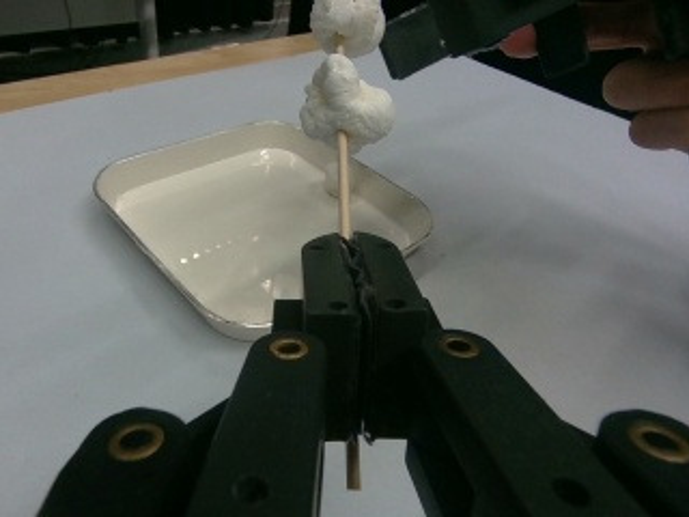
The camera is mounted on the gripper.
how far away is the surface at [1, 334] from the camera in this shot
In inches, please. Looking through the camera, the surface at [1, 334] is about 7.3 in away.
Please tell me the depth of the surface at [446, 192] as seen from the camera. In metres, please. The surface at [446, 192] sits 0.332 m from the camera.
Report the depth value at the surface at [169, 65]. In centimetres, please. The surface at [169, 65] appears at a camera distance of 46.2 cm.
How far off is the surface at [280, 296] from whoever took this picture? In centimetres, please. From the viewpoint of this photo, the surface at [280, 296] is 22.9 cm away.
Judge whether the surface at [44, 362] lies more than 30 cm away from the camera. no
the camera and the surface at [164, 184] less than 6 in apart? no
